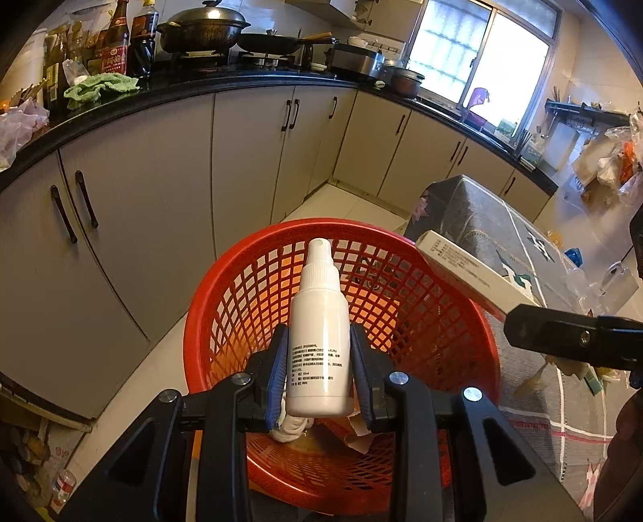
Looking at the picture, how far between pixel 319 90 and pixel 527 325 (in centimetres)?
113.3

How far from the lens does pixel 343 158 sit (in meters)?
1.58

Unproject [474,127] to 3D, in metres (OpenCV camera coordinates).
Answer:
(1.141, -1.036, 1.349)

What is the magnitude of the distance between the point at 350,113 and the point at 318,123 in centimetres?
44.8

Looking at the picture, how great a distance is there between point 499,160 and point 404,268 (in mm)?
1491

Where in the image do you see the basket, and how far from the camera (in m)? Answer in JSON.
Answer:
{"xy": [454, 321], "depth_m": 0.180}

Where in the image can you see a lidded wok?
[203, 30]

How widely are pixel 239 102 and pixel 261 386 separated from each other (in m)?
0.71

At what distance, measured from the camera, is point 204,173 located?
59.2cm

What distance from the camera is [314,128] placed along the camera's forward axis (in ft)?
3.46

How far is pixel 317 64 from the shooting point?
1.18m

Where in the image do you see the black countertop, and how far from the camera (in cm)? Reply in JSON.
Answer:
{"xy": [209, 86], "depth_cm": 41.7}

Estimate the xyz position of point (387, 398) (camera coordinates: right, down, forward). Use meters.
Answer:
(0.022, 0.044, 0.072)

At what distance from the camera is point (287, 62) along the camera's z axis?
2.849ft

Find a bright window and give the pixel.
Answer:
(478, 51)

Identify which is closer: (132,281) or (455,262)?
(455,262)

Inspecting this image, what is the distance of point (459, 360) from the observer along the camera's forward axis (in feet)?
0.53

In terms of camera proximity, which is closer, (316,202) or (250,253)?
(250,253)

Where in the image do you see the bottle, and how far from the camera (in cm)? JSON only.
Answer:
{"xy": [319, 333], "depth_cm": 10.3}

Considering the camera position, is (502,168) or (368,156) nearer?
(502,168)

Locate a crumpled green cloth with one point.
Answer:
(101, 88)

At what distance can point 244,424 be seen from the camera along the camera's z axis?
6.5 centimetres

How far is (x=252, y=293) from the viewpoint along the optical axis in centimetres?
19.7
